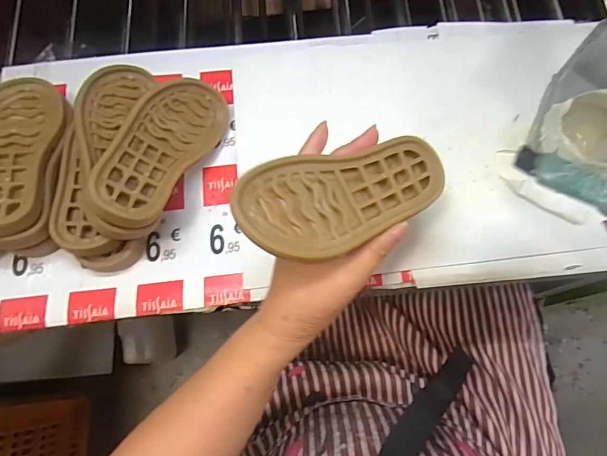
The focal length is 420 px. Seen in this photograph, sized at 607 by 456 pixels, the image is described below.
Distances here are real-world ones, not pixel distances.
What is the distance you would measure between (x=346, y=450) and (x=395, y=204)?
0.192m

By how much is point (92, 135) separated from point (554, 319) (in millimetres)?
1146

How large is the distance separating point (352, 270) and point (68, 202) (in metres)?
0.251

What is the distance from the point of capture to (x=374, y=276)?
0.352m

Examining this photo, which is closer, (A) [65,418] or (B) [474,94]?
(B) [474,94]

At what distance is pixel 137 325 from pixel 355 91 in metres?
0.763

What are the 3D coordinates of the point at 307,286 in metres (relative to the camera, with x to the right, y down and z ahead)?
(0.003, 0.038, 0.272)

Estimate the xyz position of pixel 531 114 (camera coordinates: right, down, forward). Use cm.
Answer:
(22.3, -11.1, 39.0)

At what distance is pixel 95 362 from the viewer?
36.10 inches

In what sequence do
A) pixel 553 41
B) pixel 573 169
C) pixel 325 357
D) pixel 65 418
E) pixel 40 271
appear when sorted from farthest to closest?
pixel 65 418 → pixel 325 357 → pixel 553 41 → pixel 40 271 → pixel 573 169

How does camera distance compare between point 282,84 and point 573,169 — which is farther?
point 282,84

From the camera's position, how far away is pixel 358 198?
28.7 centimetres

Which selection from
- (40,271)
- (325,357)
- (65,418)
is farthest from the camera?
(65,418)

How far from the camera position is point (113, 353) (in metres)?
0.970

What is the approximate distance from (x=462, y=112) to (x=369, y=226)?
0.202 meters

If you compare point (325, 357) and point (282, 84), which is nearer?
point (282, 84)

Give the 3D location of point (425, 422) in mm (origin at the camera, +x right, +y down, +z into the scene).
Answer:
(90, 142, 298)

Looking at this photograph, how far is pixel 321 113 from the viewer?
0.408m

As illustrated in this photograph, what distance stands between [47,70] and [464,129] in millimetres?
413

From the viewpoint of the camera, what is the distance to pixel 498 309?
0.515 m

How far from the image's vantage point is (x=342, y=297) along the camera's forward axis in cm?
27.5

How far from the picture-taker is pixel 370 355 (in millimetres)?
539

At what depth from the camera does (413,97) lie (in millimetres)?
406
